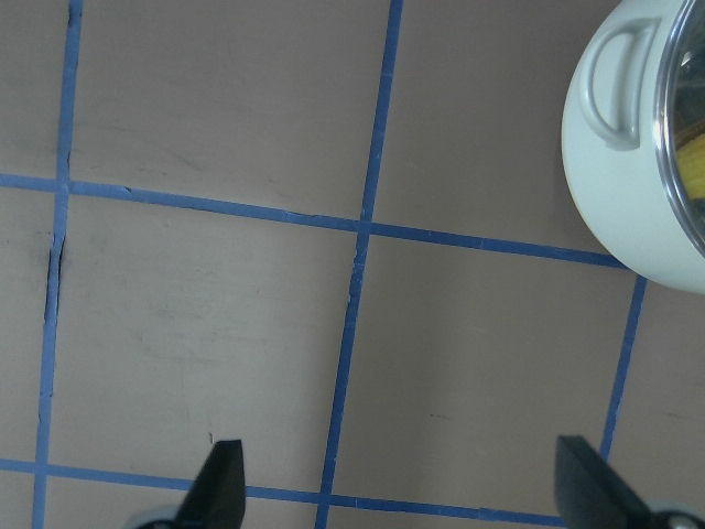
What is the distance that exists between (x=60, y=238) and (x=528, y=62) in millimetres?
400

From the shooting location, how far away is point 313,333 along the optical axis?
1.398 ft

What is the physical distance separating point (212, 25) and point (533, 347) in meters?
0.369

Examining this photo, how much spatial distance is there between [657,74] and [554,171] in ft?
0.471

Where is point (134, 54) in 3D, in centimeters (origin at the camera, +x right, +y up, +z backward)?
(-17.1, 16.1, -39.2)

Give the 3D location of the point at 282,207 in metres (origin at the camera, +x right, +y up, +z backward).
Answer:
(-0.060, 0.045, -0.412)

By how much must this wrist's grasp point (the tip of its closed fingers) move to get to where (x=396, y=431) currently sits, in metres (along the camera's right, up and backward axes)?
(0.022, -0.086, -0.280)

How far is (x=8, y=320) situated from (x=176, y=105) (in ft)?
0.729

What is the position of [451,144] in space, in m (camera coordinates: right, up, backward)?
(0.076, 0.096, -0.412)

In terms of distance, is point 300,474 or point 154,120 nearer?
point 154,120

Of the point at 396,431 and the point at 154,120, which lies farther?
the point at 396,431

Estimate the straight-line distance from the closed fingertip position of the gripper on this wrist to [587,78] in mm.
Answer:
240

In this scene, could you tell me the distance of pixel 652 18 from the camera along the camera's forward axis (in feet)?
0.935

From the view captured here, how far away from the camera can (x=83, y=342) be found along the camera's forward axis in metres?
0.418

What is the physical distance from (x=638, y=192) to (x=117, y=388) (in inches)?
16.31

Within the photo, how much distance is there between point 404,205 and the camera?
417mm

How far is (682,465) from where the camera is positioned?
457 millimetres

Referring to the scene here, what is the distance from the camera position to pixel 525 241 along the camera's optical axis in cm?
42.5

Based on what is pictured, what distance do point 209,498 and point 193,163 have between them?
0.333 m

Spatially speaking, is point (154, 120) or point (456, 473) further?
point (456, 473)

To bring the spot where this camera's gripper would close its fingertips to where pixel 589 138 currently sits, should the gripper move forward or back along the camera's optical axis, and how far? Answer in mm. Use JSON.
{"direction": "forward", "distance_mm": 170}

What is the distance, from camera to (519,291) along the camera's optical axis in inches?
16.93

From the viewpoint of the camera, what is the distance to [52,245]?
407 mm

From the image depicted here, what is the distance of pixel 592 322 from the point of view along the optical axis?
436 mm

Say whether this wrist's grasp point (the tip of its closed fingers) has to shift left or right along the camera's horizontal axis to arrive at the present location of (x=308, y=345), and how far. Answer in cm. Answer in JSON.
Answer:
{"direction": "left", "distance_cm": 5.2}
